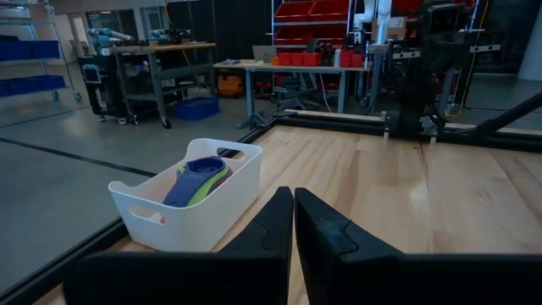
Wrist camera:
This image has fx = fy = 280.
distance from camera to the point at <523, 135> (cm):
66.5
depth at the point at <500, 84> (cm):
420.7
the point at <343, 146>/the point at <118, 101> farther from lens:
point at <118, 101>
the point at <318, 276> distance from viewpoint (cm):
7.6
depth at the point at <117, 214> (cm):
188.5
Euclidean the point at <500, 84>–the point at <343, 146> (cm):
503.0
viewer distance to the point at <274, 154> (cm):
61.1
